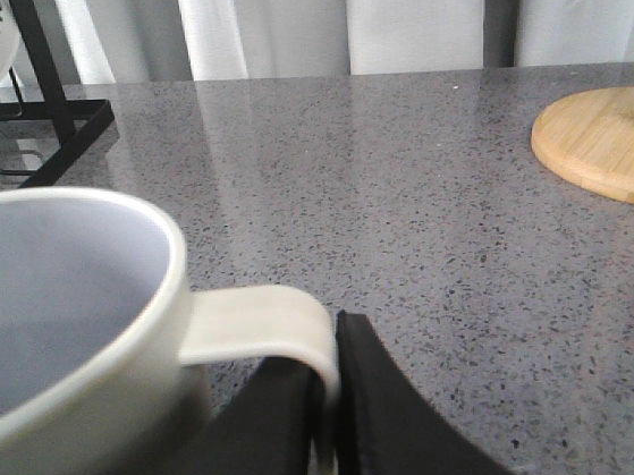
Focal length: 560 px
distance from camera to the spot at (x=76, y=375)? Answer in a sentence.

It's about 7.1 cm away.

Out of the spot at (x=518, y=142) and the spot at (x=361, y=388), which is closer in? Answer in a sentence.

The spot at (x=361, y=388) is in front.

the depth at the spot at (x=613, y=44)? Answer in a sentence.

It's about 41.9 cm away.

What is the direct line distance between the spot at (x=518, y=142) and the spot at (x=606, y=381)? Answer in a sentence.

They're about 18.1 cm apart.

Depth estimate for the spot at (x=606, y=381), please. Tell me briefly.

18.8 cm or so.

If I'm looking through this camera, how far away is the spot at (x=62, y=294)? Tell me briefly.

Roughly 12.2 cm from the viewpoint.

